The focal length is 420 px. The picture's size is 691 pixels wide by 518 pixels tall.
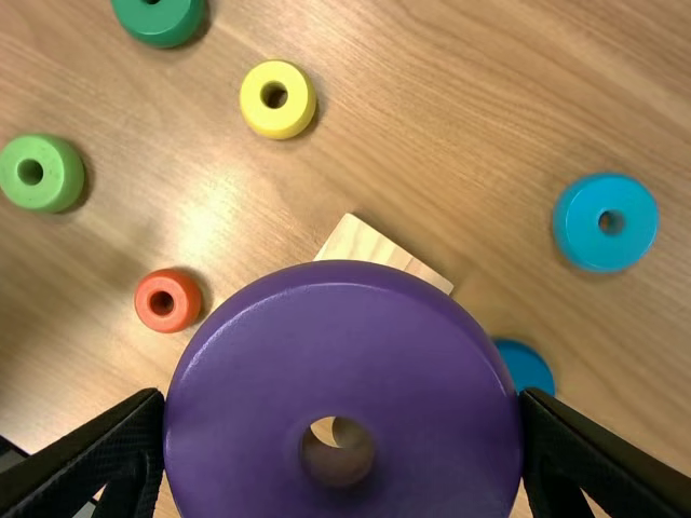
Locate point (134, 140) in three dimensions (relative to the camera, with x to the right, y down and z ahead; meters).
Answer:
(-0.141, -0.083, 0.288)

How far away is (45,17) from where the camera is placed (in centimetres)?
28.3

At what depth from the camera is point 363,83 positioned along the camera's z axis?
0.905 ft

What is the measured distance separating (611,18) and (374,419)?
1.006 feet

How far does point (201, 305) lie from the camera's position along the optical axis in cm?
29.6

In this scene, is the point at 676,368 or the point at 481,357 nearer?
the point at 481,357

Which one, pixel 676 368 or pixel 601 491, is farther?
pixel 676 368

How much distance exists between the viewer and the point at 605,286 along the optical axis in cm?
28.0

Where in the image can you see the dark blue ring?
(525,366)

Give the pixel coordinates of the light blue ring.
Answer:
[607, 222]

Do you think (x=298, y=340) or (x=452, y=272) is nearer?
(x=298, y=340)

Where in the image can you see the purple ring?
(243,356)

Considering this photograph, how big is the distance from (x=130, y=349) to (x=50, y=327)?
0.204 feet

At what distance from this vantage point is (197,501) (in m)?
0.09

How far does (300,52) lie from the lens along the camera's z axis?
0.28 m

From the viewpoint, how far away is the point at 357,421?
8.4cm

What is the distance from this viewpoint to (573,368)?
0.942ft

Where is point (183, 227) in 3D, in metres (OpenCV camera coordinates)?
(-0.109, -0.024, 0.292)

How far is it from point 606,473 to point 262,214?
0.828 feet

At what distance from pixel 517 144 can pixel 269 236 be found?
17.7cm
